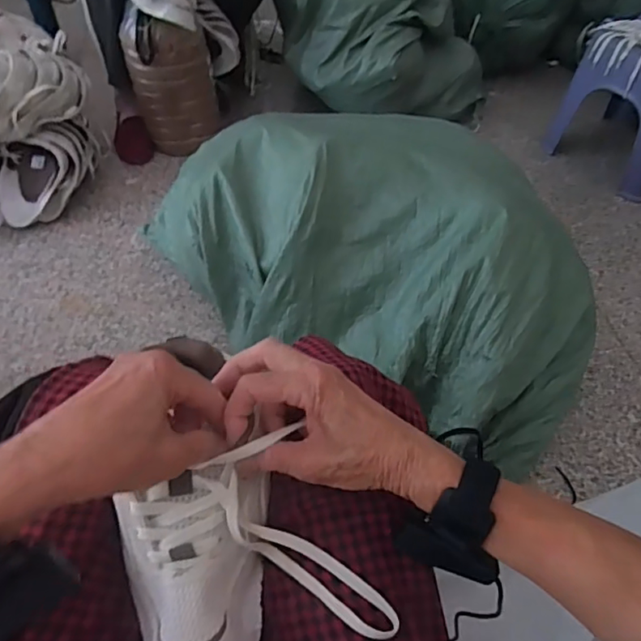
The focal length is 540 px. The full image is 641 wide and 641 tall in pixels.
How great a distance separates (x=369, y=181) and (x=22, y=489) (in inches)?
28.32

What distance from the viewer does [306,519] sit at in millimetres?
390

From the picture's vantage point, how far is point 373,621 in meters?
0.354

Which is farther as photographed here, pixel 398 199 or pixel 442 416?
pixel 398 199

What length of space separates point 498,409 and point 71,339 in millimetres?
787

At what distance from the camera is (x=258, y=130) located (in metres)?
0.921

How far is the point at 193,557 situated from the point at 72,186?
1130 millimetres

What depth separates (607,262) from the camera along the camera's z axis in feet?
3.971

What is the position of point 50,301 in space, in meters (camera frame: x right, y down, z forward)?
(-0.522, -0.037, 1.120)

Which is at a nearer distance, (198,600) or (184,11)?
(198,600)

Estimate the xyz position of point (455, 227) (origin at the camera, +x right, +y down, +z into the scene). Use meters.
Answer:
(0.215, -0.146, 0.834)

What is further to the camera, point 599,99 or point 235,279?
point 599,99

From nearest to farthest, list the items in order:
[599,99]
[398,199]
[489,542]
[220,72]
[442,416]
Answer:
[489,542], [442,416], [398,199], [220,72], [599,99]

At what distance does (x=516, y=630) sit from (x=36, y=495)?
0.654m

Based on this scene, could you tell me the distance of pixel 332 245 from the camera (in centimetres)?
88.7

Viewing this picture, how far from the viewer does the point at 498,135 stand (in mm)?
1581

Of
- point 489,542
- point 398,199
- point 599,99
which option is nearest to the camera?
point 489,542

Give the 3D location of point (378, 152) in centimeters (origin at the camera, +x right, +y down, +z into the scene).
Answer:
(9.8, -27.5, 88.7)

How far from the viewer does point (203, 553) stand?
360 millimetres

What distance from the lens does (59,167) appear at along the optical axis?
1262 mm

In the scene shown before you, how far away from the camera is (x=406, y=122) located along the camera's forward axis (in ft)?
3.303

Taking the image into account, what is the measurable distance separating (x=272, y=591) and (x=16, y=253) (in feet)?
3.522

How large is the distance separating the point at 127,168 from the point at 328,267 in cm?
78.5
